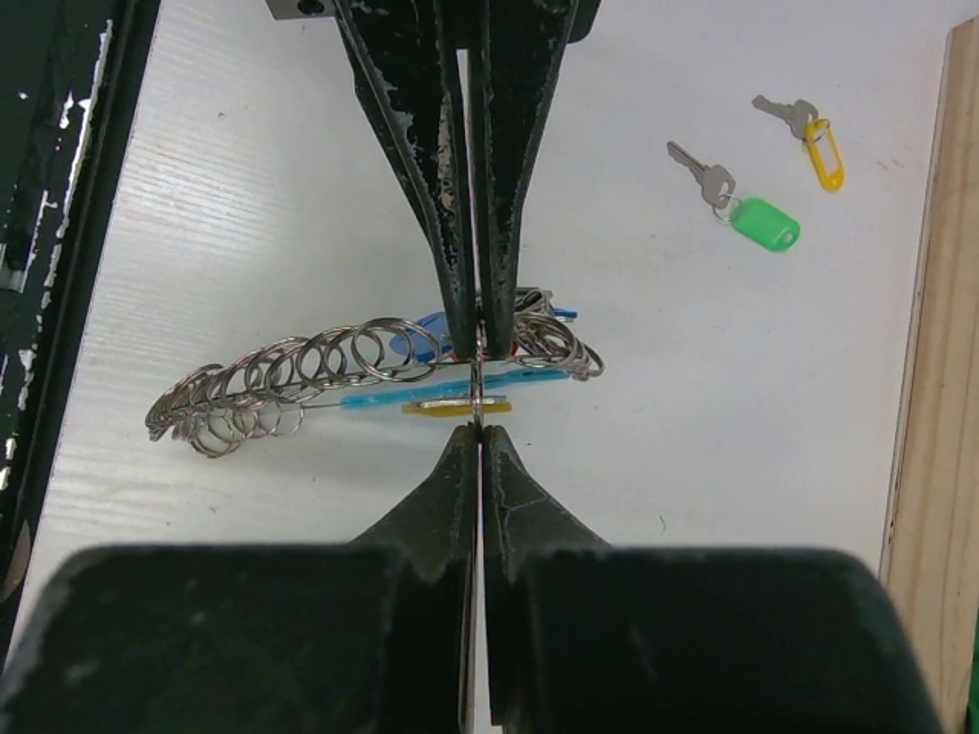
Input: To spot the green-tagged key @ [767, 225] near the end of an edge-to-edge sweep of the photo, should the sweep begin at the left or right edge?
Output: left
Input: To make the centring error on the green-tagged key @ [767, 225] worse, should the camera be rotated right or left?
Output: left
